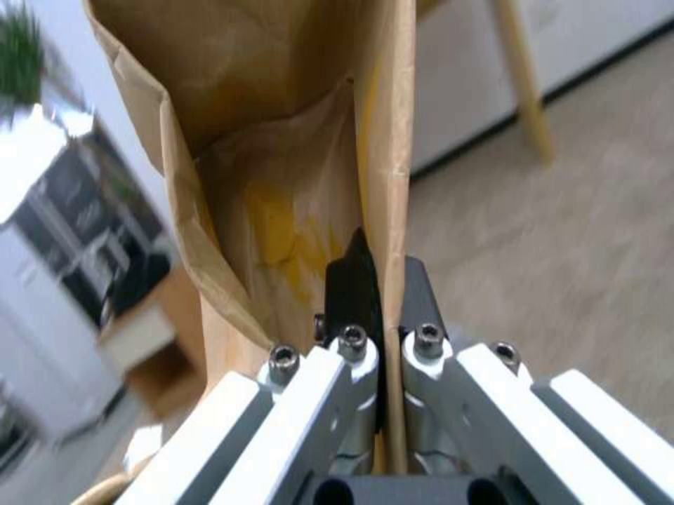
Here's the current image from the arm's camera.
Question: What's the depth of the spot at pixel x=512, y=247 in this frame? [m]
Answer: Relative to the camera, the spot at pixel x=512, y=247 sits at a depth of 1.018 meters.

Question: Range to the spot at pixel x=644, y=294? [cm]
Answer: Measured from the camera, the spot at pixel x=644, y=294 is 70.8 centimeters away.

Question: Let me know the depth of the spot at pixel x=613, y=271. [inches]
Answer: The distance from the camera to the spot at pixel x=613, y=271 is 30.8 inches.

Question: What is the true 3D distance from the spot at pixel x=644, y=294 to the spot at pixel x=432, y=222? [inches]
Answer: The segment joining the spot at pixel x=644, y=294 and the spot at pixel x=432, y=222 has a length of 28.6 inches.

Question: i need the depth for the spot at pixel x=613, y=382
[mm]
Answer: The estimated depth of the spot at pixel x=613, y=382 from the camera is 635 millimeters.

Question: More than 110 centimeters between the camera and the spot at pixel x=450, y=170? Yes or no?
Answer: yes

